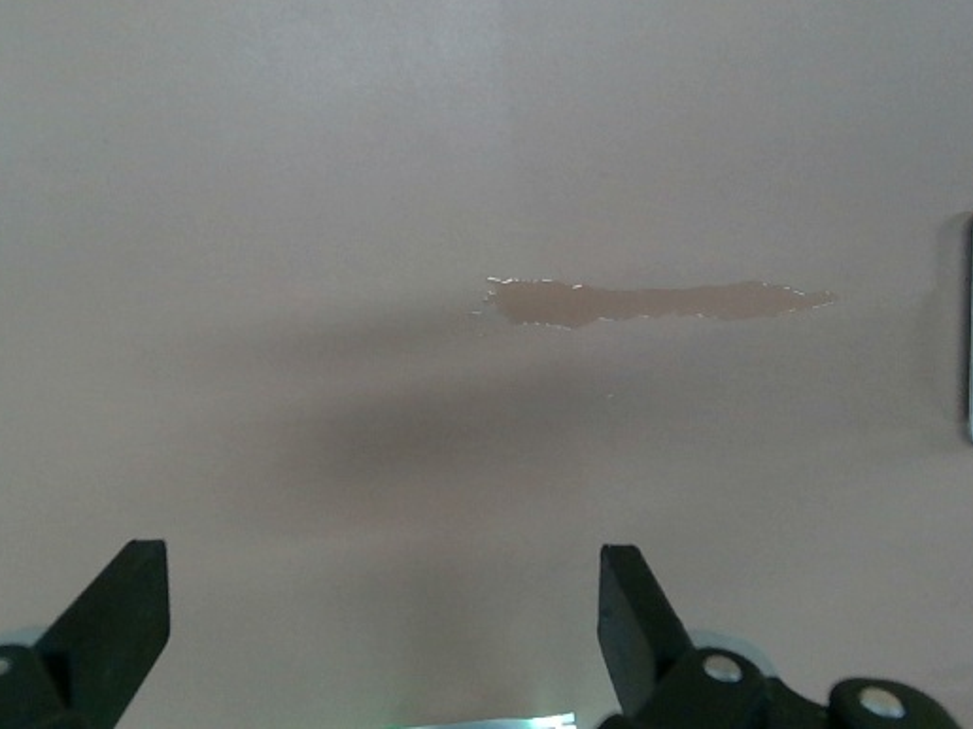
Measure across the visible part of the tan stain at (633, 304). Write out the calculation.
Physical span ≈ 26.7 cm
Edge pixels: (489, 302), (818, 307)
Span in pixels = √((818 − 489)² + (307 − 302)²) = 329 px
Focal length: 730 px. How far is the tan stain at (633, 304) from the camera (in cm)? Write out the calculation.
Distance from the camera = focal length × physical span ÷ span in pixels = 730 × 26.7 ÷ 329 = 59.2 cm
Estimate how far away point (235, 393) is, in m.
0.607
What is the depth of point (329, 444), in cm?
61.5
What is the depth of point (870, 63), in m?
0.555
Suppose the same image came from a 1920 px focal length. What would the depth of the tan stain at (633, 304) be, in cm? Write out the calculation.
Distance from the camera = focal length × physical span ÷ span in pixels = 1920 × 26.7 ÷ 329 = 155.8 cm
